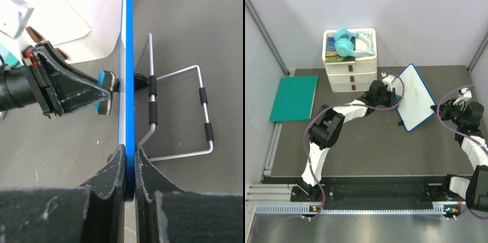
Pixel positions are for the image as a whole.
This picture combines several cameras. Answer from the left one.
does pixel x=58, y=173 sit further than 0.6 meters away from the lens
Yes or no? no
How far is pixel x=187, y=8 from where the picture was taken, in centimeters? 40.3 centimeters
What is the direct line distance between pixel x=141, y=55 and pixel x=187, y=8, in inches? 5.4 inches
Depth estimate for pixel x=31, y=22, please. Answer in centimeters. 44.3 centimeters
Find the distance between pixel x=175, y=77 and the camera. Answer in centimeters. 35.3 centimeters
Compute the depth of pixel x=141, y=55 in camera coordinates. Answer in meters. 0.419 meters
